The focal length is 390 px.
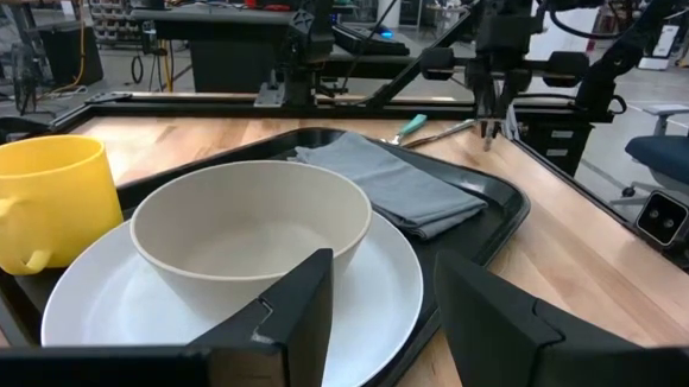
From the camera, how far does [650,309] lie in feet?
1.020

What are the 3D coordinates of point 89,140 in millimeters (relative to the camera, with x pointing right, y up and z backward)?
(-222, 46, -337)

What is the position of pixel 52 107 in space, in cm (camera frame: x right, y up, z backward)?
(-248.5, 73.3, -329.4)

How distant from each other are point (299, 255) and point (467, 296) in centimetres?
26.5

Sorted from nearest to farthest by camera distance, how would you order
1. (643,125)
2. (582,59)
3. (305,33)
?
(582,59) < (305,33) < (643,125)

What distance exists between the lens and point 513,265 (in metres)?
0.358

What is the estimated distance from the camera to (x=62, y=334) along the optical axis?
23.4 centimetres

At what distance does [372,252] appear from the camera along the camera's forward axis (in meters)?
0.340

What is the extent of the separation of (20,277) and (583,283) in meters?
0.468

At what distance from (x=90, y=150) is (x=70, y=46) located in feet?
13.922

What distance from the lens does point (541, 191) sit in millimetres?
500

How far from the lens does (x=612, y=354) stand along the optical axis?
44 mm

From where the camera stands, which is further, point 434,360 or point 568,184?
point 568,184

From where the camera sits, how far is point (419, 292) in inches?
10.78

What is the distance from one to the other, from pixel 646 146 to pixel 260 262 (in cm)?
248.1

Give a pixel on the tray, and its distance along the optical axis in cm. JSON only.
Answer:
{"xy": [490, 213], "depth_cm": 43.0}

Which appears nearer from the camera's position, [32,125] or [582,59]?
[582,59]

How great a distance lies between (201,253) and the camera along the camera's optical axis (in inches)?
12.71
